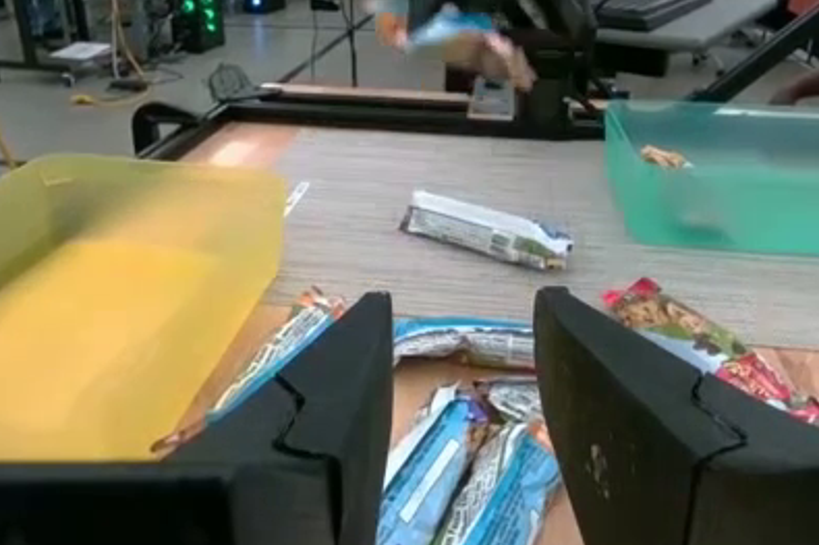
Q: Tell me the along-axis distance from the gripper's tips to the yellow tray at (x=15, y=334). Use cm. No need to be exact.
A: 25 cm
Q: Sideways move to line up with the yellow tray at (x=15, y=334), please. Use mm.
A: 238 mm to the left
